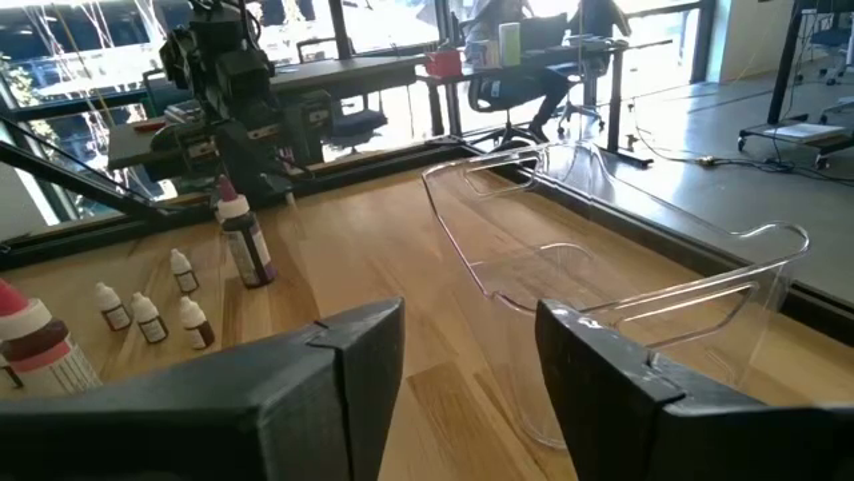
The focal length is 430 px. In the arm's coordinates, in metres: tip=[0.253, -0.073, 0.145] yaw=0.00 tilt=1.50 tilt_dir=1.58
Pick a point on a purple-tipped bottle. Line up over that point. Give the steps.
Purple-tipped bottle: pixel (247, 246)
Going straight down, the gripper lands: below the image
Error right in the image ≈ -0.220 m
Error up in the image ≈ 0.302 m
Image right, in the arm's axes = (cos(yaw), sin(yaw)) = (cos(0.00), sin(0.00)) = (1.000, 0.000)
Image up, in the arm's axes = (-sin(yaw), cos(yaw)) = (0.000, 1.000)
Move = error right × image right + error up × image up = -0.220 × (1.000, 0.000) + 0.302 × (0.000, 1.000) = (-0.220, 0.302) m
New position = tip + move = (0.253, -0.073) + (-0.220, 0.302) = (0.033, 0.229) m
Length of the move = √((-0.220)² + 0.302²) = 0.374 m
Lined up to begin with (within 0.02 m)? 0.374 ≥ 0.02, so no
